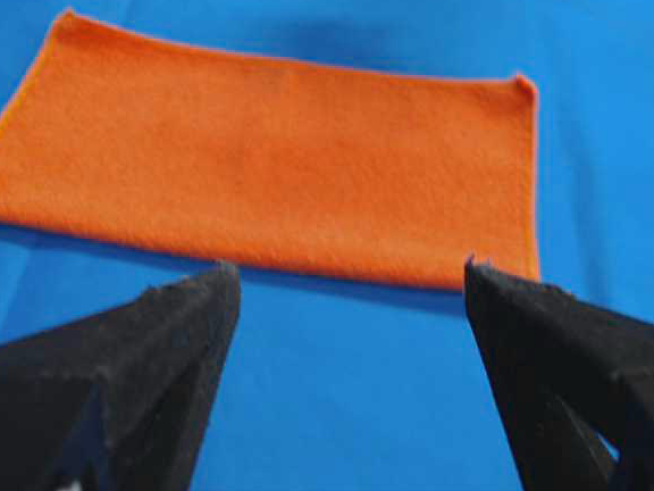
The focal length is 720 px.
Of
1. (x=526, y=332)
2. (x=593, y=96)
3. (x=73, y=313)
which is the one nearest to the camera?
(x=526, y=332)

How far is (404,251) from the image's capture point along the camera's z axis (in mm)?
354

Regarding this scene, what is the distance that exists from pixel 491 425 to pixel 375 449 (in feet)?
0.170

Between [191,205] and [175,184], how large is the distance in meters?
0.017

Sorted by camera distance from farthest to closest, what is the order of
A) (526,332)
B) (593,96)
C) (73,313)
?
(593,96) > (73,313) > (526,332)

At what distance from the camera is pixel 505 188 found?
38.4 cm

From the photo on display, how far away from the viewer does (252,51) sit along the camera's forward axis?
17.66 inches

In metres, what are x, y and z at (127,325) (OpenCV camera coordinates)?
(-0.028, 0.011, 0.101)

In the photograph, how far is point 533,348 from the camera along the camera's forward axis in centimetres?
11.4

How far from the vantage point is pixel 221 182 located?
0.383 metres

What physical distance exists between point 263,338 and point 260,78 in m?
0.173

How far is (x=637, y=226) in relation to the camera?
378 millimetres

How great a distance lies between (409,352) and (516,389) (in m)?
0.203

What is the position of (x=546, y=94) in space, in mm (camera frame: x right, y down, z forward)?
(132, -90, 435)

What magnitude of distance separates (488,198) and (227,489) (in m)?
0.195

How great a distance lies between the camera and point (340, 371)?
32.5 cm

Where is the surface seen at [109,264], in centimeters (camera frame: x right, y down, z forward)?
(-10.7, 0.9, 35.5)

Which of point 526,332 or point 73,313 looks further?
point 73,313

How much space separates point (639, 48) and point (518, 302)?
15.91 inches

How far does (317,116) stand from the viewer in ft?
1.354

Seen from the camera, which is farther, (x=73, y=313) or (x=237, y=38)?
(x=237, y=38)

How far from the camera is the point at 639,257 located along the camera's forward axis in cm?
36.7

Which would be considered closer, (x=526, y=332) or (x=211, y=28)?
(x=526, y=332)
